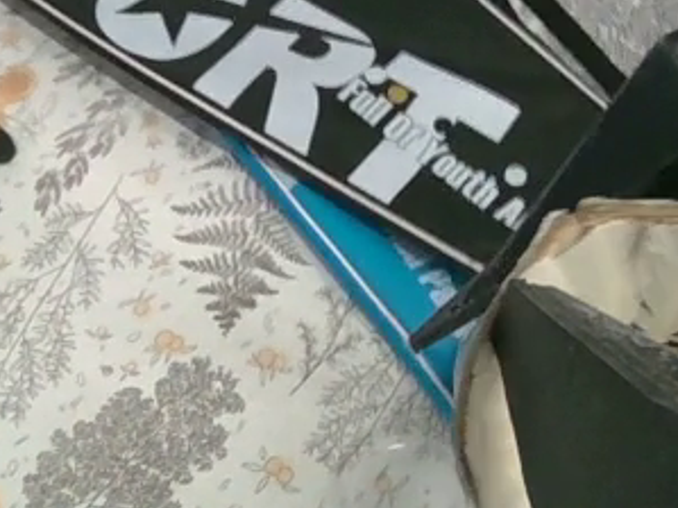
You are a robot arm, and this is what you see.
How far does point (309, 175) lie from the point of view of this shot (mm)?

Approximately 583 mm.

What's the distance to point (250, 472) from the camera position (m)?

I'd estimate 0.532 m.

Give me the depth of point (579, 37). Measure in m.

I'd say 0.645 m.

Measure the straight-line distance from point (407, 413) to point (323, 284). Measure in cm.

About 8.9 cm apart.

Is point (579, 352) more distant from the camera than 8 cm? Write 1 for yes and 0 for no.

1

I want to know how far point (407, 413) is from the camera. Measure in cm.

I'd estimate 54.6 cm.

